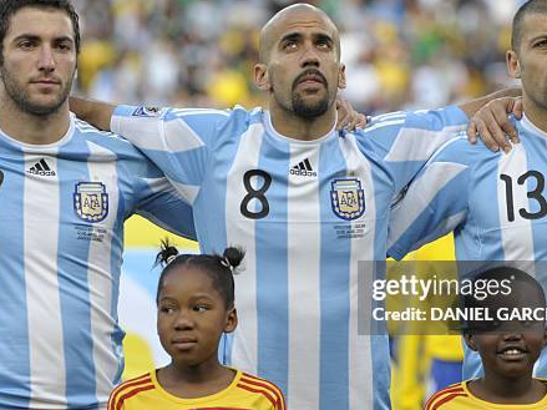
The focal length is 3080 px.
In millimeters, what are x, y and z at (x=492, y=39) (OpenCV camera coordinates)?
(2833, -2141, 39836)

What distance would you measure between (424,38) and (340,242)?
29219 millimetres

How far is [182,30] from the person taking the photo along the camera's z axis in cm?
3936

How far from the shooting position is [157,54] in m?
37.7

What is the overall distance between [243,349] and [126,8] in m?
28.7

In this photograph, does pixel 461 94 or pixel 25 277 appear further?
pixel 461 94

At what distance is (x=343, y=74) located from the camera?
456 inches

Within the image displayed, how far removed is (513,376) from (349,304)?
1112mm

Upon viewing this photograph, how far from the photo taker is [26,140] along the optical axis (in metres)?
11.3

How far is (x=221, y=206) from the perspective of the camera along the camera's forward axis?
441 inches

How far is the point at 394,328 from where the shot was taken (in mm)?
14129

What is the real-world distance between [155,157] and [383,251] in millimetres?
940

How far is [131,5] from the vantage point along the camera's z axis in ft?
130

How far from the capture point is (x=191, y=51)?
38292mm

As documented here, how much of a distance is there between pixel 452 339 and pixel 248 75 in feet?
65.8

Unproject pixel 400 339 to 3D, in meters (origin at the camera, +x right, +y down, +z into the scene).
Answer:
(0.80, 0.85, 19.37)

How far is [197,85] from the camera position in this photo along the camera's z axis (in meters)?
37.0

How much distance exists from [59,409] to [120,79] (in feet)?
87.0

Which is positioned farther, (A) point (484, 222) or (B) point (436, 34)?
(B) point (436, 34)

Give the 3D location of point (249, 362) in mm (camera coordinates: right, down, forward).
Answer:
(-84, 558, 10968)

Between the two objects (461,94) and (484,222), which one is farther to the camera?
(461,94)
